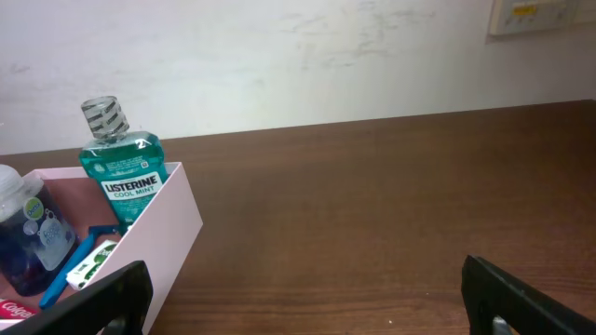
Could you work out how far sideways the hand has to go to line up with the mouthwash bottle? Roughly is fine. 0.17m to the left.
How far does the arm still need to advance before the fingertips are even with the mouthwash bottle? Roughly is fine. 0.20m.
